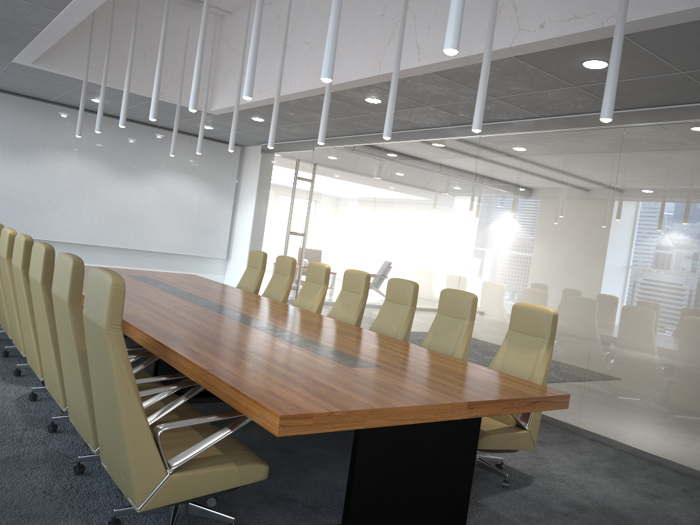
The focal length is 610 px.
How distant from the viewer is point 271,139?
6.71 meters

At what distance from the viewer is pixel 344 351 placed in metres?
4.54

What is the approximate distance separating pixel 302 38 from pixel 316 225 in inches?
154

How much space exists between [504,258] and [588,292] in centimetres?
122

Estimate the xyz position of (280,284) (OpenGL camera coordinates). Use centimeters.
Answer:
(-94, -30, -821)

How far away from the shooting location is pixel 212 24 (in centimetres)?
959

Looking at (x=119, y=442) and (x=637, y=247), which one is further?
(x=637, y=247)

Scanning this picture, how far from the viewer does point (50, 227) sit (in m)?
11.3

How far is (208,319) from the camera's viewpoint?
5.14 metres

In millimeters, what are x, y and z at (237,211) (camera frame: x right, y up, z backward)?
(-2505, 1134, -13504)

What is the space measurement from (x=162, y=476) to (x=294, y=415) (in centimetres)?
78

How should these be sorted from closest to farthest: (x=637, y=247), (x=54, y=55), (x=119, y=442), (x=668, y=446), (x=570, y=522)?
(x=119, y=442), (x=570, y=522), (x=668, y=446), (x=637, y=247), (x=54, y=55)

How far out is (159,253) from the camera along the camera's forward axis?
41.8ft

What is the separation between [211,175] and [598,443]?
9499mm

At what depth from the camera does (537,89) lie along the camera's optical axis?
6113 millimetres

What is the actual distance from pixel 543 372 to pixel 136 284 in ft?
14.8

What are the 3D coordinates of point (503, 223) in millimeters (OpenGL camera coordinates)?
(1923, 484, -7597)

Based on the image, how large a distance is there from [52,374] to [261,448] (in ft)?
5.36

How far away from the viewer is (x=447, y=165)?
8.46m

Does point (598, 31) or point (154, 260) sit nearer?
point (598, 31)

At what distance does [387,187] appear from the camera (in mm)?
9450

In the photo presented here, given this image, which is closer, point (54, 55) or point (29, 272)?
point (29, 272)

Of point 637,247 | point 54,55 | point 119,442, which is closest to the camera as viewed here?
point 119,442
